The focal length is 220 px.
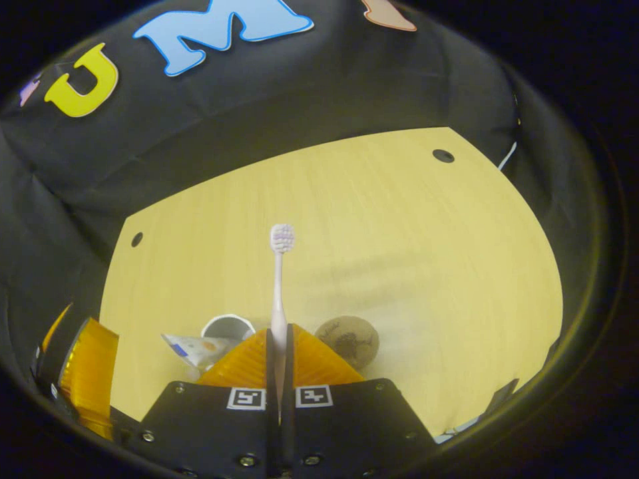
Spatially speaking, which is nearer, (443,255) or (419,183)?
(443,255)

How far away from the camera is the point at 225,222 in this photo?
414 millimetres

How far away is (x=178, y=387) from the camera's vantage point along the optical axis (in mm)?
54

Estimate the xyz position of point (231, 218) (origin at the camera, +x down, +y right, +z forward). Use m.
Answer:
(-0.052, -0.175, 0.417)

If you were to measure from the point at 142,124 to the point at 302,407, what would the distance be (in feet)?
2.320

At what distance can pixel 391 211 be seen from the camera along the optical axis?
0.357 meters

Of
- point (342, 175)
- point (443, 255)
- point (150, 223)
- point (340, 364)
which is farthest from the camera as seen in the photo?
point (150, 223)

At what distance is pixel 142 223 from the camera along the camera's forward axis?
536 mm

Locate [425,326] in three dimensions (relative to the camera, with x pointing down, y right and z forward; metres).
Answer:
(0.119, 0.143, 0.238)

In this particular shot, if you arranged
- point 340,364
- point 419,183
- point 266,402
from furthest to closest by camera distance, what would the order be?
point 419,183, point 340,364, point 266,402

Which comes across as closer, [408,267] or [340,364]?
[340,364]

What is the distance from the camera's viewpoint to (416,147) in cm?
45.6

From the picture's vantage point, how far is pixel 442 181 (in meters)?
0.374

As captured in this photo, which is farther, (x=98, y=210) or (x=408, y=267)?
(x=98, y=210)

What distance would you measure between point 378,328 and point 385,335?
15 mm

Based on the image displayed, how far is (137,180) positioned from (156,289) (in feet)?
1.587

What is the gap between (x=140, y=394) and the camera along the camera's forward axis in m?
0.218

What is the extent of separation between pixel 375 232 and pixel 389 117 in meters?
0.394

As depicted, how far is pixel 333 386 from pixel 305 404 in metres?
0.016

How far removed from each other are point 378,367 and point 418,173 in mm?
391

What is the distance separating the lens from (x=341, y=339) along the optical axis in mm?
250

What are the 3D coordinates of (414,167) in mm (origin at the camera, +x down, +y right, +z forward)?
(-174, 207, 414)

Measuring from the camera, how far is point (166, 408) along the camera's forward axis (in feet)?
0.128
